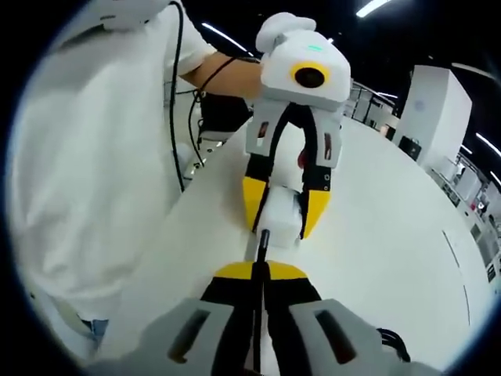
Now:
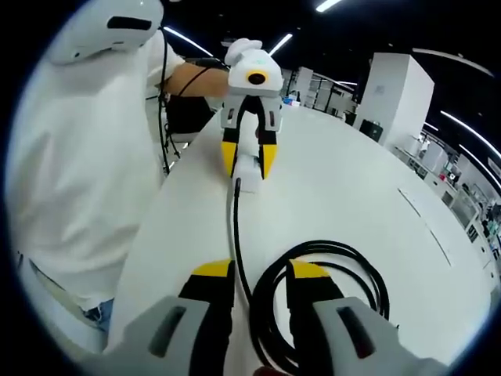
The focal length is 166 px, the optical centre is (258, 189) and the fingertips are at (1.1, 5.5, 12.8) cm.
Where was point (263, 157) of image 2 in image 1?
[307, 207]
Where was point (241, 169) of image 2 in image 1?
[271, 216]
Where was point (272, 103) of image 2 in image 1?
[329, 119]
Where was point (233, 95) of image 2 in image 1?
[269, 101]
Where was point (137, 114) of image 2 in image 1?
[144, 115]
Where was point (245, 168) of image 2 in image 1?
[278, 214]
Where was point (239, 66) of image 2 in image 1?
[280, 54]
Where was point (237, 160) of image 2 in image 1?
[266, 203]
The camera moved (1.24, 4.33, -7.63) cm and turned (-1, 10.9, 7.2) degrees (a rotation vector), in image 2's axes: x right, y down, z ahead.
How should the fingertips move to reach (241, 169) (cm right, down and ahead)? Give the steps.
Match in image 1: (271, 216)
Lens distortion: small
Corrected for the turn = (271, 216) rotated by (1, -10.9, -7.2) degrees = (243, 213)
Disparity in y = 213 - 169 = 44 px
Pixels from centre = 213 - 189 = 24 px
Depth = (focal length * move down - pixels from centre * move ahead) / disparity = (166 * 4.33 - 24 * (-7.63)) / 44 = (718.78 - (-183.12)) / 44 = 901.9 / 44 = 20.5 cm
Right of the camera = (x - centre x) * depth / focal length = (241 - 258) * 20.5 / 166 = -2.1 cm
Down from the camera = (y - centre y) * depth / focal length = (169 - 189) * 20.5 / 166 = -2.5 cm
From the fingertips = (right, down, depth) - fingertips = (-2.1, -2.5, 20.5) - (1.1, 5.5, 12.8) = (-3.2, -8.0, 7.7) cm
Between the fingers? no
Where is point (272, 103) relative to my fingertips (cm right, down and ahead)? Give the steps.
Match in image 1: (329, 119)
Lens distortion: too large to triangulate
Depth by eye: about 22.1 cm
Right of the camera: about 2.0 cm
Down from the camera: about -12.8 cm
From the fingertips = (right, down, depth) - fingertips = (2.0, -12.8, 22.1) - (1.1, 5.5, 12.8) = (0.9, -18.3, 9.3) cm
Between the fingers? no
